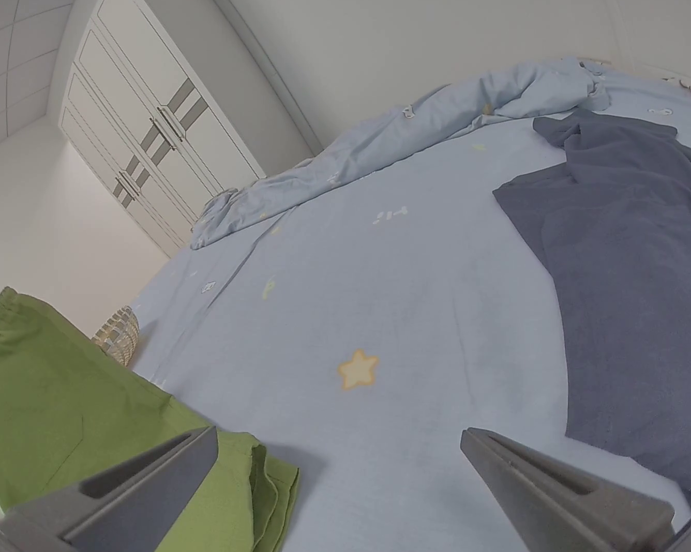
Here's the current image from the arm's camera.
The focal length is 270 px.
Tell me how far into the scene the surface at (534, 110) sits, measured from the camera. Around 42.7 cm.
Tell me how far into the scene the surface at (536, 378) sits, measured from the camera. Around 13.0 cm.
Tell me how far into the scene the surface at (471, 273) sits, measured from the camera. Around 21.8 cm.
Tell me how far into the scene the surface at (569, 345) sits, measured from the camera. Around 13.1 cm.
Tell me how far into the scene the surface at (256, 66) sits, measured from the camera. Around 131.7 cm.
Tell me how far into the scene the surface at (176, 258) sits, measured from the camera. Around 108.0 cm.
